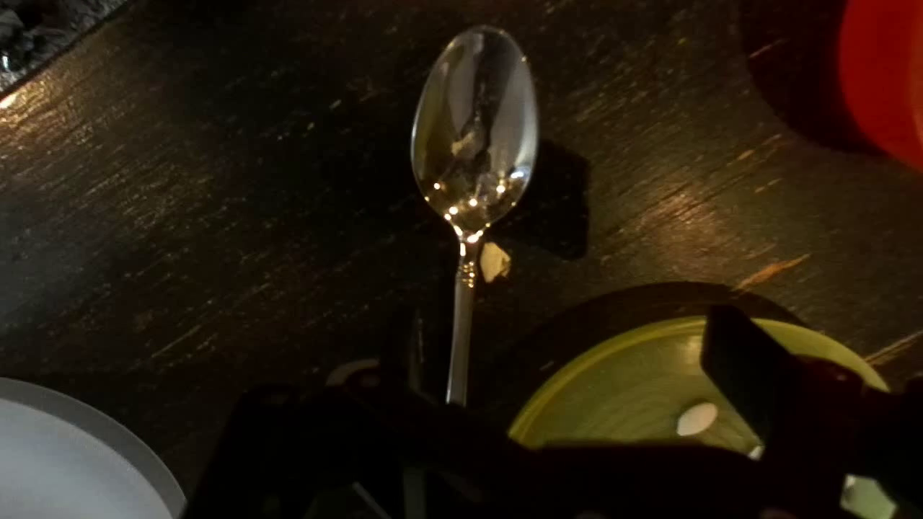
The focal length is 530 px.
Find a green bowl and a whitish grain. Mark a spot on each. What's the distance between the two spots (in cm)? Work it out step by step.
Green bowl: pixel (613, 383), depth ≈ 22.5 cm
Whitish grain: pixel (696, 418), depth ≈ 23.1 cm
Gap across the image ≈ 4.2 cm
Depth gap = 23.1 - 22.5 = 0.6 cm
Total distance = sqrt(gap across the image^2 + depth gap^2) = sqrt(4.2^2 + 0.6^2) = 4.2 cm
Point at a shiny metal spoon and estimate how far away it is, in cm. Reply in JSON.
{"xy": [476, 130], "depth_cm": 17.9}
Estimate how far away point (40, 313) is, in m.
0.206
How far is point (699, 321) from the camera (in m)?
0.209
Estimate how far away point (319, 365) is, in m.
0.222
